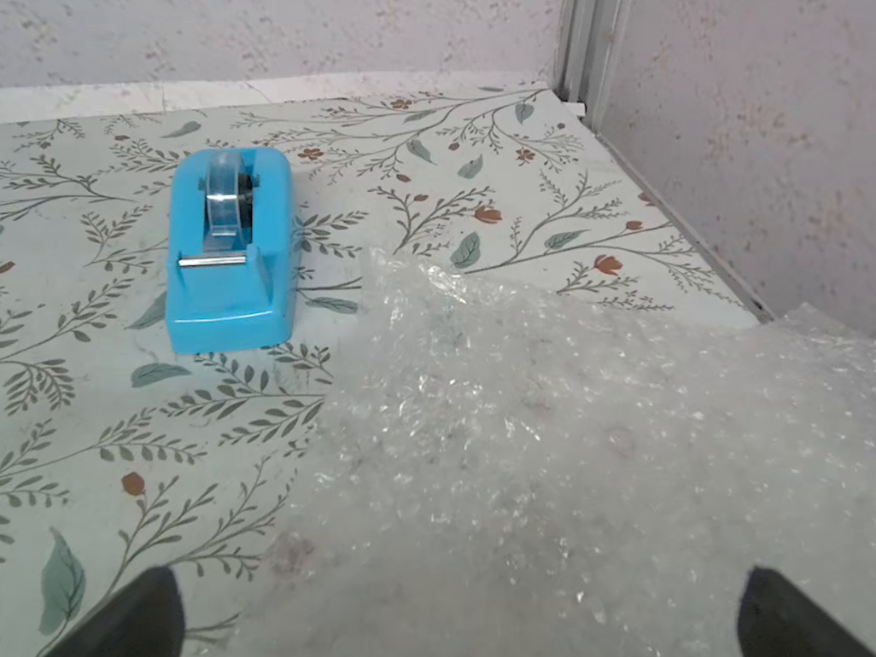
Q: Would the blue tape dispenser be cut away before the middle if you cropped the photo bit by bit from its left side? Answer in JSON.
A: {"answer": "yes"}
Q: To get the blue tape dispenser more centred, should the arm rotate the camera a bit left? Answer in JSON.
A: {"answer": "yes"}
